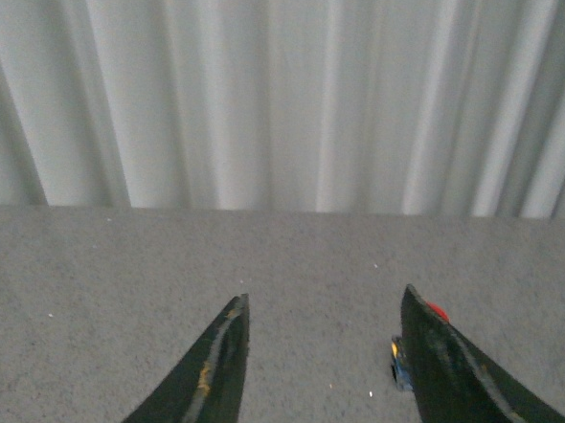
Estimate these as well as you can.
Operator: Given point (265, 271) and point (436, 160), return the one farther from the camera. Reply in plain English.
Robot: Measured from the camera, the farther of point (265, 271) and point (436, 160) is point (436, 160).
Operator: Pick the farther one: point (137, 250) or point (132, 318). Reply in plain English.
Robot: Of point (137, 250) and point (132, 318), the one sitting further away is point (137, 250).
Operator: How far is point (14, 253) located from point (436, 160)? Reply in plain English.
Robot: From point (14, 253) to point (436, 160) it is 656mm.
